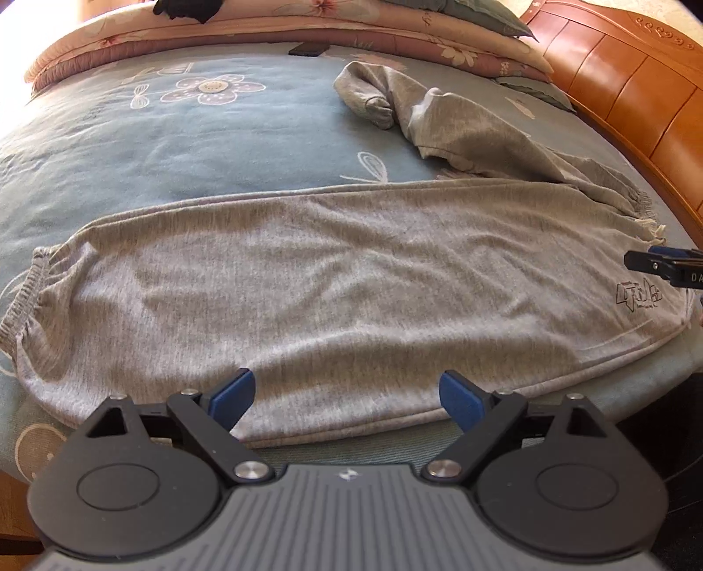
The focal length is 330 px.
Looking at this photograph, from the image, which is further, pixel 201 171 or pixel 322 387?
pixel 201 171

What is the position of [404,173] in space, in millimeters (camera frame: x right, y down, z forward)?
(59, -130, 326)

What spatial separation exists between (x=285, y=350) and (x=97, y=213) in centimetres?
22.8

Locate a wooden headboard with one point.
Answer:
(624, 84)

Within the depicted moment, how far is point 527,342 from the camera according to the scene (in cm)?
21.7

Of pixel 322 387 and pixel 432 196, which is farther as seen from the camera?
pixel 432 196

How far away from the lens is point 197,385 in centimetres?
16.2

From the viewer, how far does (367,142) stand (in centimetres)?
35.5

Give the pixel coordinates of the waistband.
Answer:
[637,211]

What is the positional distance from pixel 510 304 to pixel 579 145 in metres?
0.739

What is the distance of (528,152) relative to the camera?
1.147 ft

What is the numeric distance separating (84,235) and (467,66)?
3.778 feet

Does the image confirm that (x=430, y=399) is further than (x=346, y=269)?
No

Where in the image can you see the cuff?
(27,286)

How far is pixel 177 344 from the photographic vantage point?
178mm

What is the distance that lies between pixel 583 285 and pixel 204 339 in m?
0.345

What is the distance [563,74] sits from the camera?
0.944 m

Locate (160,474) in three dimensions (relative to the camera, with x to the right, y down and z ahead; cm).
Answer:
(-3.9, 3.7, 5.2)

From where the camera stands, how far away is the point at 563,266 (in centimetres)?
28.8

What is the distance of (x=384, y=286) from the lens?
9.00 inches
